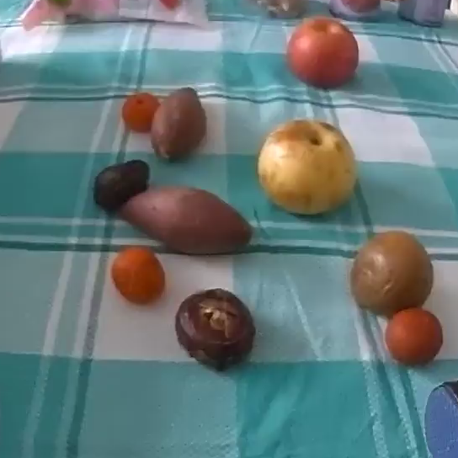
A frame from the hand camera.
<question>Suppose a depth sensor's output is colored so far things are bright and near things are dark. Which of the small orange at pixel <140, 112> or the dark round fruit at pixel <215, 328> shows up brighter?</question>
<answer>the small orange</answer>
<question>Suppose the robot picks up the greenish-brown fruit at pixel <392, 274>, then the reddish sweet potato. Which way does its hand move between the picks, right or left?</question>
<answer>left</answer>
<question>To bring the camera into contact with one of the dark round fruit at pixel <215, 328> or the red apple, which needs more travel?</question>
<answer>the red apple</answer>
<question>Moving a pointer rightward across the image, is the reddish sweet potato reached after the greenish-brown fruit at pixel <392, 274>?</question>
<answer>no</answer>
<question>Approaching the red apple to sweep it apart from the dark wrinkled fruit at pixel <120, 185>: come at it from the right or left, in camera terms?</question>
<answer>left</answer>
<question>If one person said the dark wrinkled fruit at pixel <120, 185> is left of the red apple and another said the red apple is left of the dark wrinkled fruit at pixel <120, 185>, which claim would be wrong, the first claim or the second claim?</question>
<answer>the second claim</answer>
